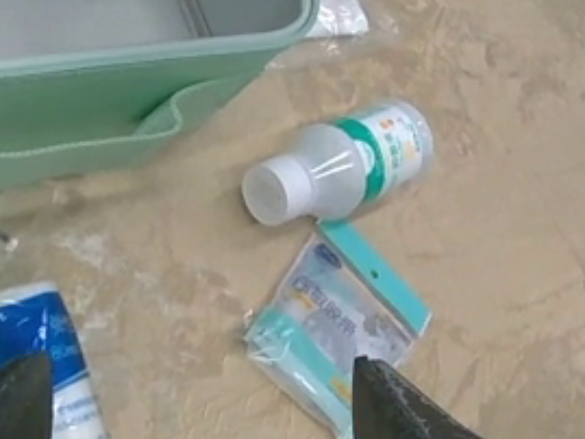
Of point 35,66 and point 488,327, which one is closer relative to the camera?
point 35,66

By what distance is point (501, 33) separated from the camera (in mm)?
581

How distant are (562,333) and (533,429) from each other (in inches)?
2.72

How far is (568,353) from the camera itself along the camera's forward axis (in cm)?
50.1

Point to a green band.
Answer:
(342, 164)

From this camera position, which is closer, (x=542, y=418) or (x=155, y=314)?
(x=155, y=314)

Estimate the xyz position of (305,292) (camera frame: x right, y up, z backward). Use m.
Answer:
(0.006, -0.033, -0.389)

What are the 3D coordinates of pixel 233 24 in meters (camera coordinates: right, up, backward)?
(-0.027, 0.089, -0.390)

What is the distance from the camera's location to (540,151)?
0.558 m

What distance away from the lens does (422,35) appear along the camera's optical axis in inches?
20.79

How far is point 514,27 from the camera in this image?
594mm

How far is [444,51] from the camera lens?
53.6 centimetres

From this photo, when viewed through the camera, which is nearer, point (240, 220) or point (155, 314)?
point (155, 314)

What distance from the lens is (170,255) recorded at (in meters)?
0.366

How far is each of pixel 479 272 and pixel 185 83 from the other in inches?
9.06

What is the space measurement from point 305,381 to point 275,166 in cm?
9.5

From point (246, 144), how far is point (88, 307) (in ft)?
0.400

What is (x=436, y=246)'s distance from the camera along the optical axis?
467 millimetres

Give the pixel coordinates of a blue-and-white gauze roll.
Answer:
[64,403]
